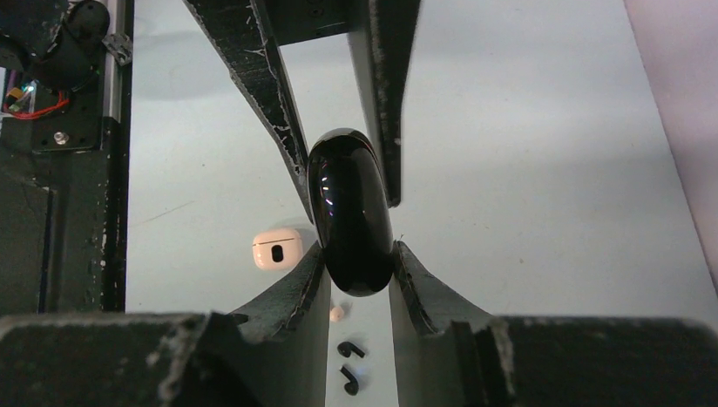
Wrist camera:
[INFO] pixel (680, 211)/pixel (37, 263) closer to camera: Pixel (37, 263)
[INFO] pixel (37, 263)–pixel (535, 74) distance: 651 mm
[INFO] depth at pixel (644, 204): 486 mm
